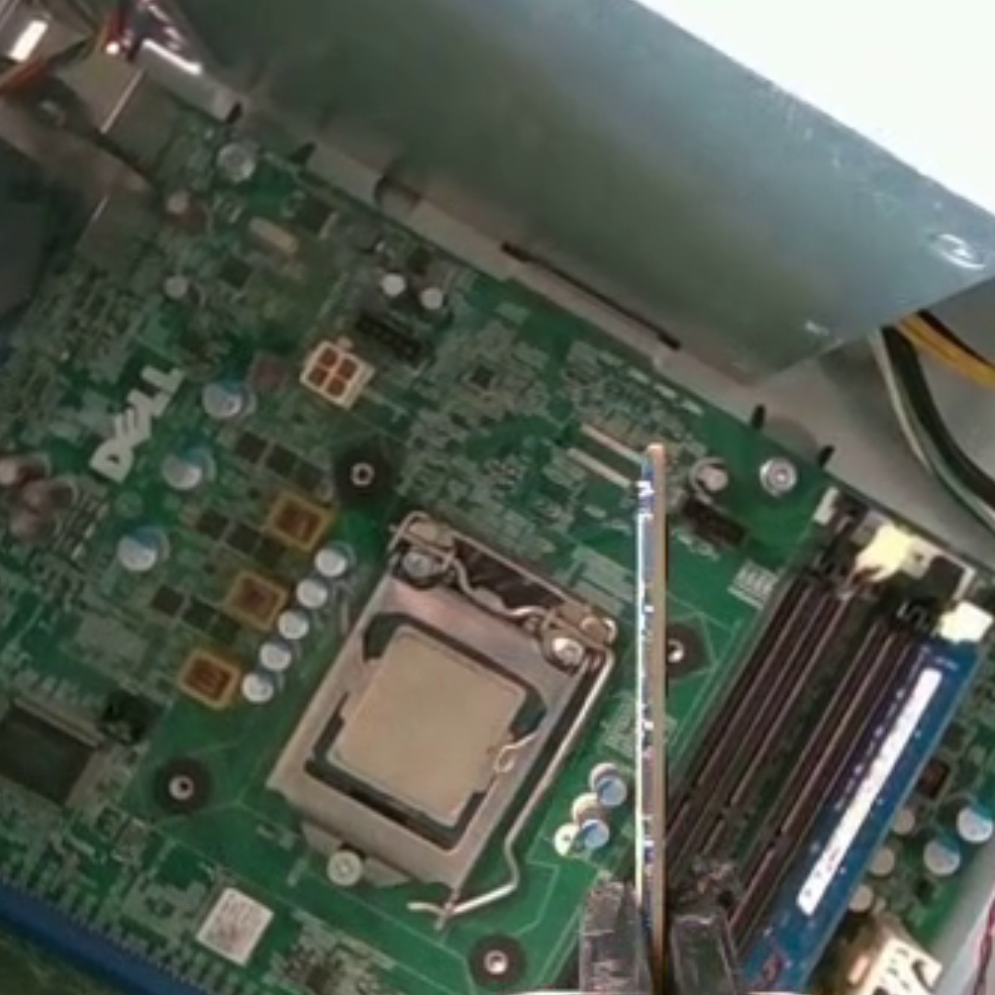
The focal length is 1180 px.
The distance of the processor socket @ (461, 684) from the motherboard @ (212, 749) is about 5.5 cm.
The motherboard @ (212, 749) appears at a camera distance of 24.6 cm.
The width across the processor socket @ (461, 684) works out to 4.9 cm.
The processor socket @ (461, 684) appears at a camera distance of 24.4 cm.
